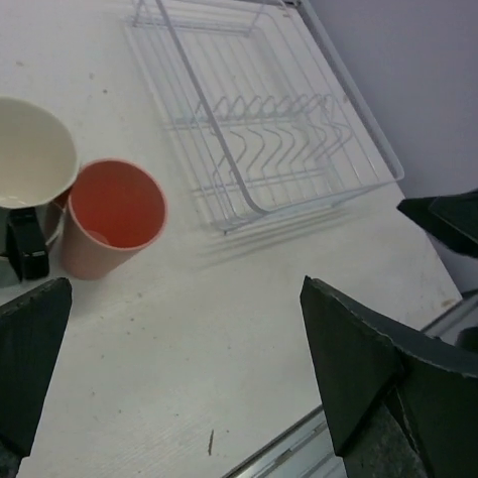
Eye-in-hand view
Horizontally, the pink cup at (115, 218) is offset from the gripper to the left.
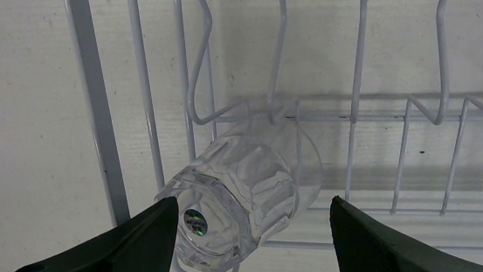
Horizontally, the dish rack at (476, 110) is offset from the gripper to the right.
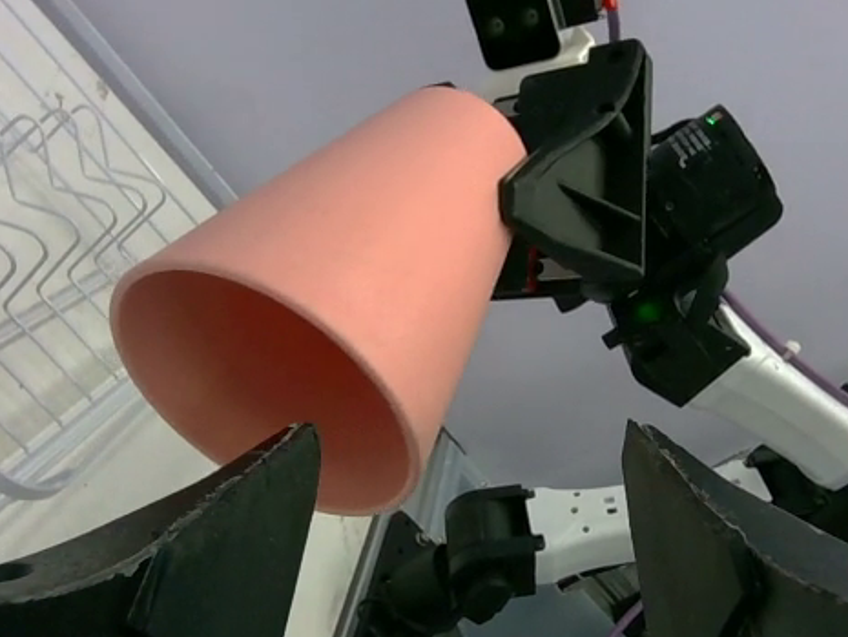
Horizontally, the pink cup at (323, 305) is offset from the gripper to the left.
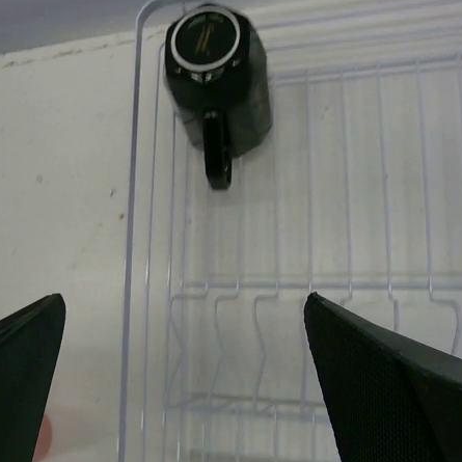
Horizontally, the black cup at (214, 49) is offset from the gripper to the right.
